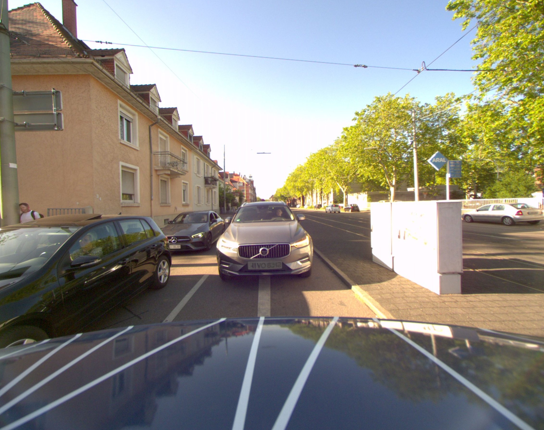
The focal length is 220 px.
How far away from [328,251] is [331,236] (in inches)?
128

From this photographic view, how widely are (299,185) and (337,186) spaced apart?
19.3 meters

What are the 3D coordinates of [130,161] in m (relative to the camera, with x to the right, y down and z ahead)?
(-7.76, -2.95, 11.57)

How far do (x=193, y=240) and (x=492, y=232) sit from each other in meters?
14.4

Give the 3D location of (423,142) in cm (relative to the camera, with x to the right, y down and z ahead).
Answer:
(1844, -887, 2720)

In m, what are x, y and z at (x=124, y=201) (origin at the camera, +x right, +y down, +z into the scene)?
(-8.02, -0.76, 11.52)

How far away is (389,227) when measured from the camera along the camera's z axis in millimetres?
4557

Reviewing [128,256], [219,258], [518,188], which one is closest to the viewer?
[128,256]

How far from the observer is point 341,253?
6.87 meters

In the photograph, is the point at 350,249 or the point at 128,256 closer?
the point at 128,256

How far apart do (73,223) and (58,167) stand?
2.45m

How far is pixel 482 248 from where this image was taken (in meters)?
7.23

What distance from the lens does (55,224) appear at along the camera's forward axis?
29.0 feet

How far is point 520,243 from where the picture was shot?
8.09 metres

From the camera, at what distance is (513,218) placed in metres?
14.2

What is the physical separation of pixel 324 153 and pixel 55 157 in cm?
4418

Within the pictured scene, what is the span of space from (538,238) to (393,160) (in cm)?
2029

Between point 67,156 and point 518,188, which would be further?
point 518,188

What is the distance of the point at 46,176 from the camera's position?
8.72 meters

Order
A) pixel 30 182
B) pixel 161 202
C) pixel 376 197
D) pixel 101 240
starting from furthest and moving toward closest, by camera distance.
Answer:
pixel 376 197 > pixel 161 202 > pixel 30 182 > pixel 101 240

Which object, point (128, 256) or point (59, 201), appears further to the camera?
point (59, 201)

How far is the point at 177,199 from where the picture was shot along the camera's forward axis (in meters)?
18.0

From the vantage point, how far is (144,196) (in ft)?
42.4
